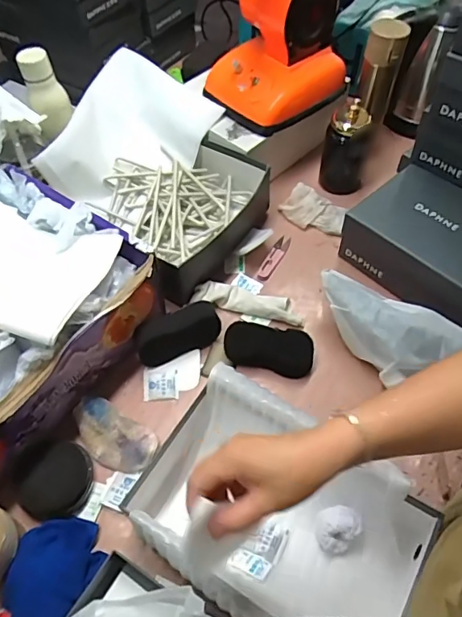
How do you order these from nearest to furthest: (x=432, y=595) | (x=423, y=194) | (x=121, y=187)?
(x=432, y=595) → (x=423, y=194) → (x=121, y=187)

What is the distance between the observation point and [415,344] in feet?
2.113

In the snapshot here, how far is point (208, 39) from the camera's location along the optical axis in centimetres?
112.4

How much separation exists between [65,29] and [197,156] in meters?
0.362

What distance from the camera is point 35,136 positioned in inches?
32.16

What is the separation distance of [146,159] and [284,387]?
46.7cm

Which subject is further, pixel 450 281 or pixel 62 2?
pixel 62 2

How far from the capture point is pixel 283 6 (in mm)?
749

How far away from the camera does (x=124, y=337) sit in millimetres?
680

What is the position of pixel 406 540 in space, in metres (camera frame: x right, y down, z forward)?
(0.210, 0.278, 0.590)

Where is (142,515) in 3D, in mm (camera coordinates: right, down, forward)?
(-93, 218, 517)

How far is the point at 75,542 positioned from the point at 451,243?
0.631 meters

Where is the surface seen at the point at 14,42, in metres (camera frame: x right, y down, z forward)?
(-0.445, -0.546, 1.006)

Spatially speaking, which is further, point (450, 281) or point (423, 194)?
point (423, 194)

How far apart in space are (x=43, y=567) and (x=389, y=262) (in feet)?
1.963

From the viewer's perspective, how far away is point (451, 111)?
0.690m

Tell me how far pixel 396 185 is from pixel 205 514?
1.949 feet

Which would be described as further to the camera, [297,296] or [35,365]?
[297,296]

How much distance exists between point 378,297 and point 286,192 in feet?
1.032

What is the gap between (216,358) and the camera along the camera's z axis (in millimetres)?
716

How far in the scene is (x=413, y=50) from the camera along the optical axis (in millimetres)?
918

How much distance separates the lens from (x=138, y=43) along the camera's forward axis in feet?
3.361

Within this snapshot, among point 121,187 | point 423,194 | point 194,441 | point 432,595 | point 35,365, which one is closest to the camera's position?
point 432,595
